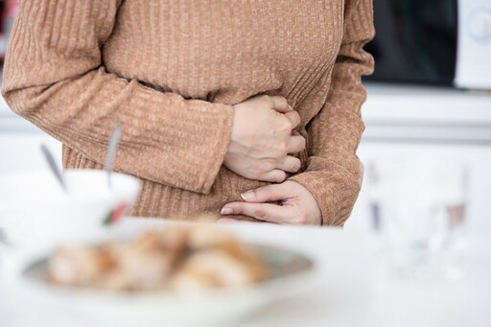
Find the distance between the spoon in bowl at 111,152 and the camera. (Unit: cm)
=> ~158.1 cm
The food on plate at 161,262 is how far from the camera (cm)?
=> ~132.0 cm
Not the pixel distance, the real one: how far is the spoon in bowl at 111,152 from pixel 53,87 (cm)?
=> ~27.3 cm
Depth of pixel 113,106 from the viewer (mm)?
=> ~1833 mm
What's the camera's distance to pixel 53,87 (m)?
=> ~1.821 m
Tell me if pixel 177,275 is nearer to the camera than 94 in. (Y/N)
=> Y
